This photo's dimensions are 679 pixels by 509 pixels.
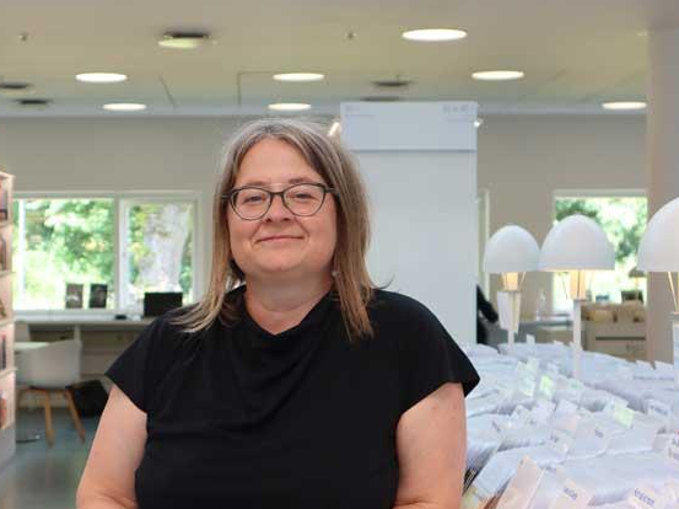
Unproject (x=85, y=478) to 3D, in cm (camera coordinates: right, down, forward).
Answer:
(-45, 40, 219)

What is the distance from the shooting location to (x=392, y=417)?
2.08m

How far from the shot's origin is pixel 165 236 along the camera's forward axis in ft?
48.5

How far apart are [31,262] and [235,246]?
13.0 meters

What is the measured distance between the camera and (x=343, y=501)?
201 centimetres

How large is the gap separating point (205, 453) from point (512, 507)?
0.62 m

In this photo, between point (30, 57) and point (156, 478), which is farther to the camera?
point (30, 57)

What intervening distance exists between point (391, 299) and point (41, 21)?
6.90 metres

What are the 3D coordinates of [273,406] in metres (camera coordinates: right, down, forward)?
(-0.11, 0.25, 2.04)

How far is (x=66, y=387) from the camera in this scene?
1128cm

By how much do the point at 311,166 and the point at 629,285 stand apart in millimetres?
13841

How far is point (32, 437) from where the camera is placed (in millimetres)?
11416

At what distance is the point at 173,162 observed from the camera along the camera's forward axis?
578 inches

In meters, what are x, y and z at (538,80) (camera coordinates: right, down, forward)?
(1.91, -1.67, 12.03)

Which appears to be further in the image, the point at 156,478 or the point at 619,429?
the point at 619,429

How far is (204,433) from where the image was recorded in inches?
80.6

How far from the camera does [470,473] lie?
295cm

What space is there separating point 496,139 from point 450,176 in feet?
30.0

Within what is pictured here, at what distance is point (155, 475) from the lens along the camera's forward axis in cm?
206

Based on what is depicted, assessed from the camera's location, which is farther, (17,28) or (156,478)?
(17,28)

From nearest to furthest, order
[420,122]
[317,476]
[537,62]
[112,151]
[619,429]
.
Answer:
[317,476]
[619,429]
[420,122]
[537,62]
[112,151]

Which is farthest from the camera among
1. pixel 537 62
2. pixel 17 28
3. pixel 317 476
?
pixel 537 62

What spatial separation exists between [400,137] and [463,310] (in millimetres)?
893
